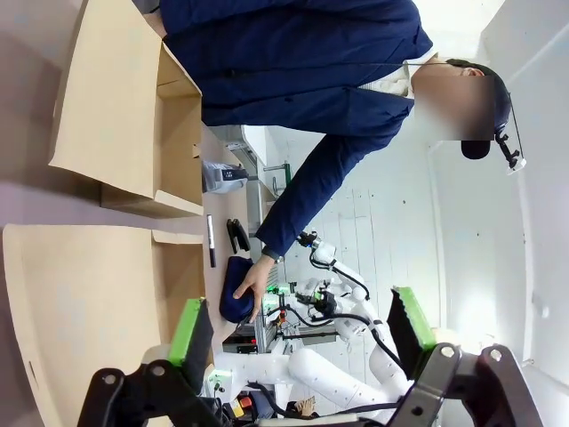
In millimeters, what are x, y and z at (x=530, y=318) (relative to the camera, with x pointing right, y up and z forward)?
(1671, -684, 1660)

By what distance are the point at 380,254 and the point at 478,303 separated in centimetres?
126.8

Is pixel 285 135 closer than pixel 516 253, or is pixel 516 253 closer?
pixel 516 253

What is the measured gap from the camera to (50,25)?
10.21 inches

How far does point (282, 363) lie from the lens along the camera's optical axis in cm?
101.9

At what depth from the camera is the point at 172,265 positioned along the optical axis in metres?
0.555

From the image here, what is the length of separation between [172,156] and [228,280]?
0.454 m

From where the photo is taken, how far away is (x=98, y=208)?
1.245 feet

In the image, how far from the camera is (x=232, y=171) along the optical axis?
2.609 feet

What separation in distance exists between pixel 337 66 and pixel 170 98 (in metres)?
0.356

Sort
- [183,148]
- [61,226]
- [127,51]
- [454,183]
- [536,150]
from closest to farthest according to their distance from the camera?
[61,226]
[127,51]
[183,148]
[536,150]
[454,183]

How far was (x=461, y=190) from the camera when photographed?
277.9 centimetres

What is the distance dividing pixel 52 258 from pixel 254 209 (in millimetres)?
2000

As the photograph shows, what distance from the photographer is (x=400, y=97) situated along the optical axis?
688mm

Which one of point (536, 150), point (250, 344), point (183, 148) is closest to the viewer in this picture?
point (183, 148)

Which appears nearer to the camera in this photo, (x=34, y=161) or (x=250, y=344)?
(x=34, y=161)

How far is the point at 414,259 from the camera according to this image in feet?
11.150

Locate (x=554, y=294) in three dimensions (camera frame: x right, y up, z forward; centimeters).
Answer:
(165.6, -47.0, 143.7)

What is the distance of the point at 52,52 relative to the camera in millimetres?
274

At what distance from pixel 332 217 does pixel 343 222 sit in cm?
14.3

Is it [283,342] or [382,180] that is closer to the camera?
[283,342]

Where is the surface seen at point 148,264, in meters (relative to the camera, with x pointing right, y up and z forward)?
(-0.159, -0.054, 0.352)

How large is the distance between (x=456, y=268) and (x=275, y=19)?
120.89 inches
